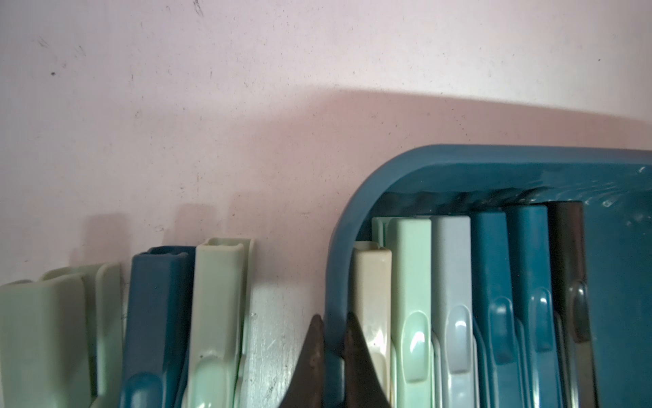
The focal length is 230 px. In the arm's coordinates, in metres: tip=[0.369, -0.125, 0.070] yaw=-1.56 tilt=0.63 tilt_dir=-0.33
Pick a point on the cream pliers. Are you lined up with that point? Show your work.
Cream pliers: at (372, 300)
Where the gripper would land if it went straight down: (326, 330)
Gap right in the picture ≈ 0.027 m
Gap up in the picture ≈ 0.006 m
Picture right, in the arm's axes = (cos(yaw), sin(yaw)) = (cos(-1.56), sin(-1.56)) = (0.011, -1.000)
Picture up, in the arm's axes = (-sin(yaw), cos(yaw)) = (1.000, 0.011)
Move = gap right × picture right + gap up × picture up = 0.027 × (0.011, -1.000) + 0.006 × (1.000, 0.011) = (0.006, -0.027) m
Target = tip + move = (0.369, -0.125) + (0.006, -0.027) = (0.375, -0.152) m
Distance to move = √(0.006² + (-0.027)²) = 0.028 m
Lined up (within 0.02 m)? 0.028 ≥ 0.02, so no
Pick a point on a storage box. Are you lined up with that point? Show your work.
Storage box: at (362, 203)
Where the gripper would land if it went straight down: (326, 330)
Gap right in the picture ≈ 0.011 m
Gap up in the picture ≈ 0.049 m
Picture right, in the arm's axes = (cos(yaw), sin(yaw)) = (cos(-1.56), sin(-1.56)) = (0.011, -1.000)
Picture up, in the arm's axes = (-sin(yaw), cos(yaw)) = (1.000, 0.011)
Move = gap right × picture right + gap up × picture up = 0.011 × (0.011, -1.000) + 0.049 × (1.000, 0.011) = (0.049, -0.010) m
Target = tip + move = (0.369, -0.125) + (0.049, -0.010) = (0.418, -0.135) m
Distance to move = √(0.049² + (-0.010)²) = 0.050 m
Lined up (within 0.02 m)? 0.050 ≥ 0.02, so no
